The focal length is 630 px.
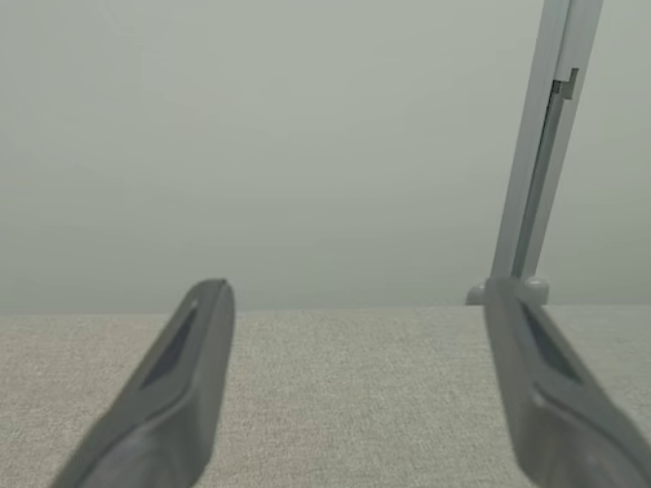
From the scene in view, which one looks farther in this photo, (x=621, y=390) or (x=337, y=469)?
(x=621, y=390)

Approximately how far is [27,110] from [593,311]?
1.733 feet

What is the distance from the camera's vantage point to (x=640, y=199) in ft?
2.490

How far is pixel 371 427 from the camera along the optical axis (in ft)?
1.039

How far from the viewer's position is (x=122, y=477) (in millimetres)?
71

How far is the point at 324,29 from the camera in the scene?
2.028ft

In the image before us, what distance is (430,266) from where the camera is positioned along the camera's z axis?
735mm

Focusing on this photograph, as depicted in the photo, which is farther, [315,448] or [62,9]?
[62,9]

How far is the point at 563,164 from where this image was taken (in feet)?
2.404

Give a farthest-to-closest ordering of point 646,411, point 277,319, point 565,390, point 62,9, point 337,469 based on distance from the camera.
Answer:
point 62,9 → point 277,319 → point 646,411 → point 337,469 → point 565,390

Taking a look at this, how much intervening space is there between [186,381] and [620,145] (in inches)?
29.77

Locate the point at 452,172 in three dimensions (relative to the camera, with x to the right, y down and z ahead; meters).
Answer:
(0.142, -0.080, 0.698)

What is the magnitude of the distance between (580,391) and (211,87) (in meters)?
0.590

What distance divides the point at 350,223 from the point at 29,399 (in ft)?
1.376

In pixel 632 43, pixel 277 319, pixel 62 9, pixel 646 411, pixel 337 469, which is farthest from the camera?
pixel 632 43

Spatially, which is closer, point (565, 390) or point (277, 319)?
point (565, 390)

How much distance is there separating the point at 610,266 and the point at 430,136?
0.314m

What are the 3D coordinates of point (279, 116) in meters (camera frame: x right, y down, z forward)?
(-0.045, -0.128, 0.644)

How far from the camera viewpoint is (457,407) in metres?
0.333

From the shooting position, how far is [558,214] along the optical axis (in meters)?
0.757

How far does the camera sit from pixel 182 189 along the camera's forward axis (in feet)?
2.163

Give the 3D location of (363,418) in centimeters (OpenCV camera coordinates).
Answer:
(2.0, 9.0, 32.3)

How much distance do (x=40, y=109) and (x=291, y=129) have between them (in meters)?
0.235
